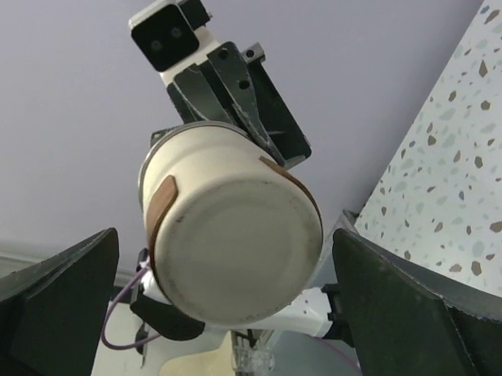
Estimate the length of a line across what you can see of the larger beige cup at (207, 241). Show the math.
Real span ~ 6.3 cm
Edge pixels: (162, 292), (276, 163)
Span in pixels = sqrt((276 - 162)**2 + (292 - 163)**2) = 172 px
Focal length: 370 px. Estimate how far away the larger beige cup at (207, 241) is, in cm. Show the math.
Depth = focal length * real span / span in pixels = 370 * 6.3 / 172 = 13.6 cm
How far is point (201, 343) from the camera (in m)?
2.78
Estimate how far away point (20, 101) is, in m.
0.66
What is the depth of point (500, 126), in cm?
54.2
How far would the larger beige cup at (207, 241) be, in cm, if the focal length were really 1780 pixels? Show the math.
Depth = focal length * real span / span in pixels = 1780 * 6.3 / 172 = 65.2 cm
